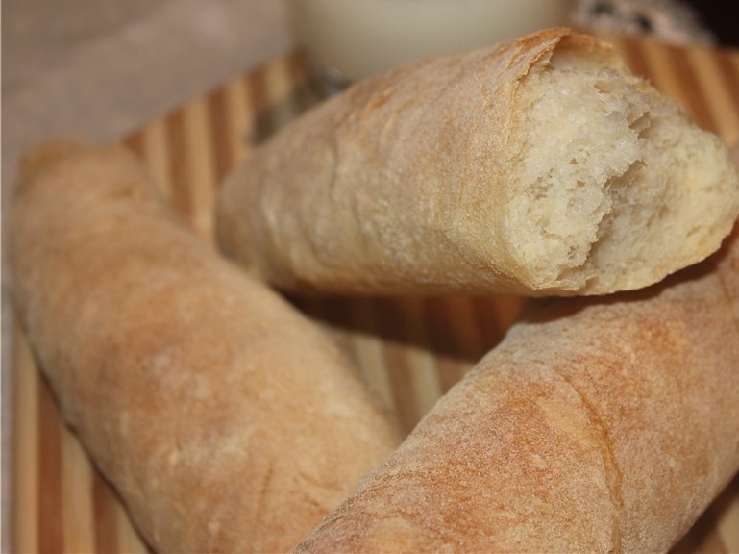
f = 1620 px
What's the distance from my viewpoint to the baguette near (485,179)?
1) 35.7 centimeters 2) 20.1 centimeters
1) 35.7 centimeters

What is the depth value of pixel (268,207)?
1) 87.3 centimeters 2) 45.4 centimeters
2) 45.4 centimeters

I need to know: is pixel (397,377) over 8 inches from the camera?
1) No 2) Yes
2) Yes

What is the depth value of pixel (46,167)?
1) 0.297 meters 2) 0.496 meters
2) 0.496 meters

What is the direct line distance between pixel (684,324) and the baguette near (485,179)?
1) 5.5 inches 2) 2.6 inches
2) 2.6 inches

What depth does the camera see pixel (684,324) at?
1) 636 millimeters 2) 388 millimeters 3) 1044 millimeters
2) 388 millimeters

